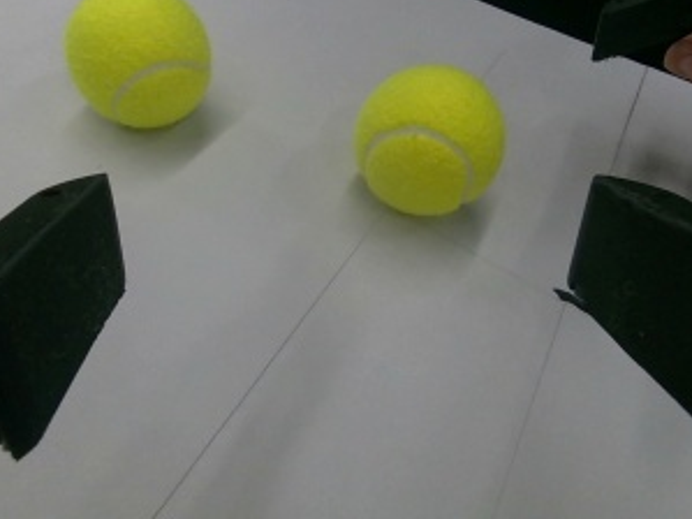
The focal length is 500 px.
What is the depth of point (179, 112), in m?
0.241
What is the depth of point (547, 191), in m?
0.273
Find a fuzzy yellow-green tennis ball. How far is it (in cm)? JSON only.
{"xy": [135, 31], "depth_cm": 21.0}
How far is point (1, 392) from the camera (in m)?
0.062
